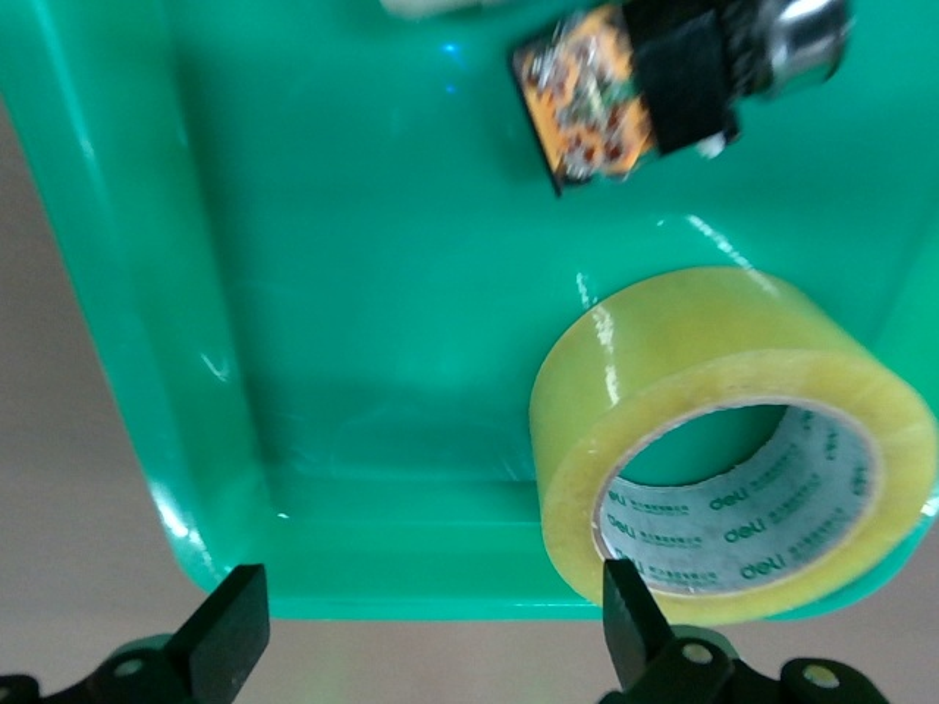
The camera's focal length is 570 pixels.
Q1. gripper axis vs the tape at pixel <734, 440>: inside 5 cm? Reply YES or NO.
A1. NO

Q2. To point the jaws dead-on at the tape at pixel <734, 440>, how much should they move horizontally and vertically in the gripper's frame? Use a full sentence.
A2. To line the gripper up with the tape at pixel <734, 440> in its own frame, it should move 10.8 cm right and 2.7 cm up.

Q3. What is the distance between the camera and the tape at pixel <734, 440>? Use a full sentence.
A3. Looking through the camera, the tape at pixel <734, 440> is about 21.3 cm away.

